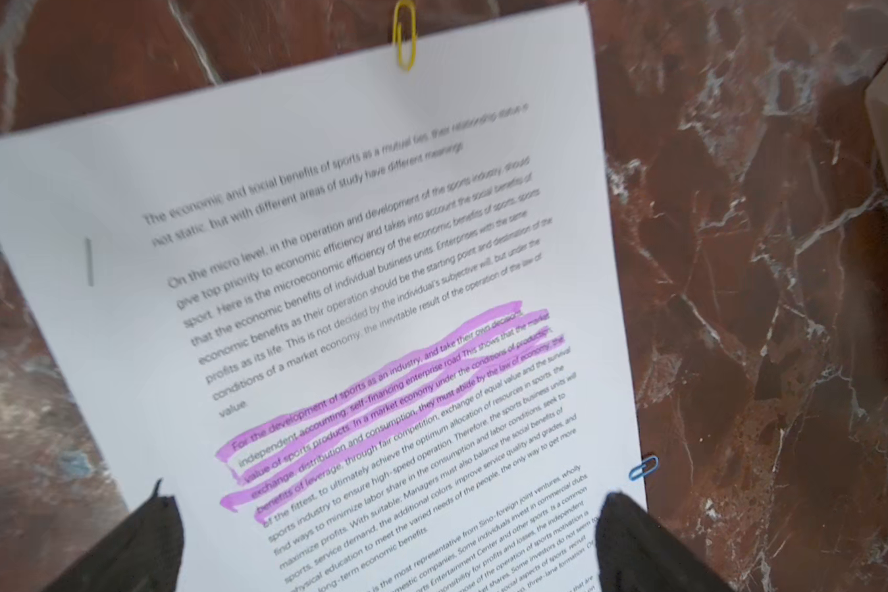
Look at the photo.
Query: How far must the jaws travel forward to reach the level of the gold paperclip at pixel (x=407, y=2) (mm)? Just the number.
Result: 114
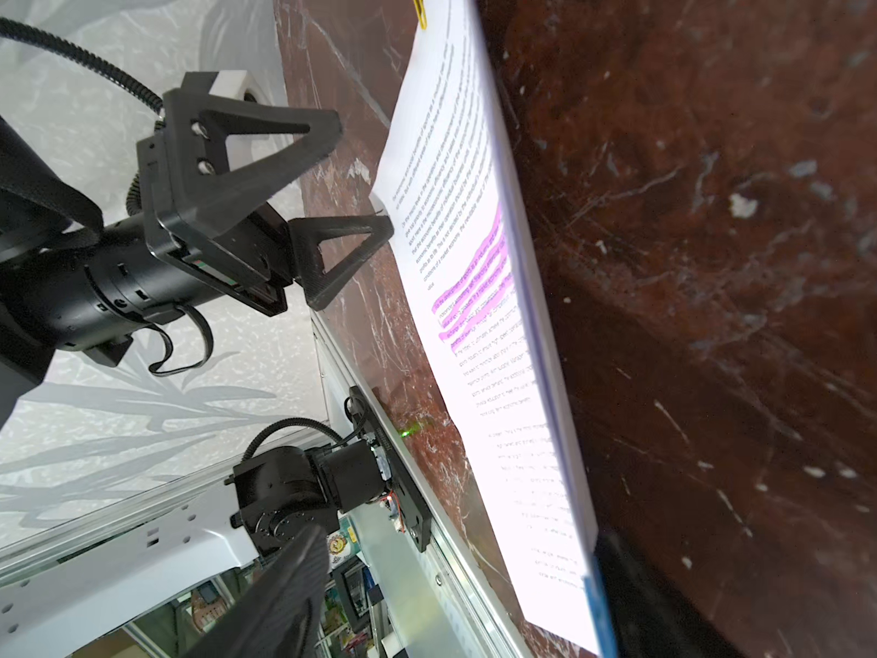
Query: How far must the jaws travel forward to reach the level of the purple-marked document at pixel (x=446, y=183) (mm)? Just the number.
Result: 143
